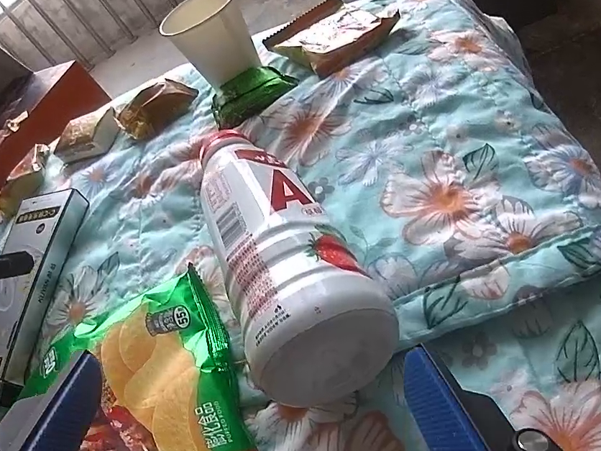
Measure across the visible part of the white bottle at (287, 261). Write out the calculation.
Real size: about 5.5 cm
Endpoints: (225, 280), (345, 245)
Size in the image = sqrt((345 - 225)^2 + (280 - 245)^2) = 125 px
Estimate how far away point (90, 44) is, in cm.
214.2
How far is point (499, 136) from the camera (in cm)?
23.0
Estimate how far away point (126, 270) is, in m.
0.320
